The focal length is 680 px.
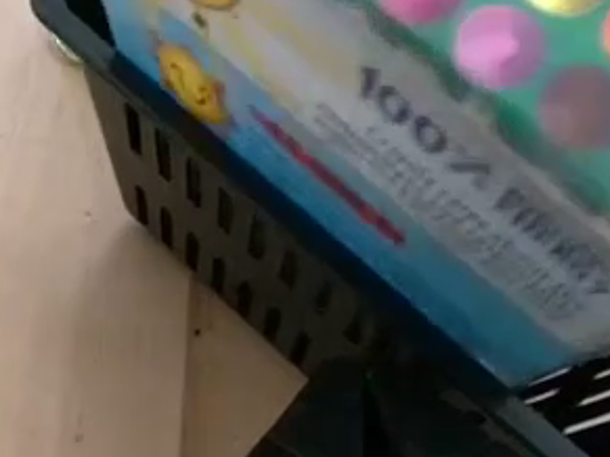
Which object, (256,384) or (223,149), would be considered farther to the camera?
(256,384)

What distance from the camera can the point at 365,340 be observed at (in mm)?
104

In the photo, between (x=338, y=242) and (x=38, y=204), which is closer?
(x=338, y=242)

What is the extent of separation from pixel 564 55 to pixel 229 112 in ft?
0.16

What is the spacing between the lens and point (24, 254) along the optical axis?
138 millimetres

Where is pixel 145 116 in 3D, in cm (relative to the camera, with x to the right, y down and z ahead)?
(-2.5, -1.7, 10.7)

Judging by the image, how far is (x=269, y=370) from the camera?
13.8cm

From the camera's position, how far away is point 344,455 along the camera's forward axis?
0.07 meters

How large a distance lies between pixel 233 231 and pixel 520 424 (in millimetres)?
54

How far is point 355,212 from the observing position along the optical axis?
0.303 feet

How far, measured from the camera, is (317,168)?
9.2cm

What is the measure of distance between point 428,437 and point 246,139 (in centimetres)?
4.9

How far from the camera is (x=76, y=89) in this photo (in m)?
0.17

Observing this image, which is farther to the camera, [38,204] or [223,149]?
[38,204]

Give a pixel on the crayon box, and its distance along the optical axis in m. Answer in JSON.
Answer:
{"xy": [504, 78], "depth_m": 0.065}

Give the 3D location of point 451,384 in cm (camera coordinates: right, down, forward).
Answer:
(2.0, 2.1, 9.1)

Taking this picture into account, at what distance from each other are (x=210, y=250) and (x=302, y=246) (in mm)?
33

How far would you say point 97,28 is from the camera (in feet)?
0.38
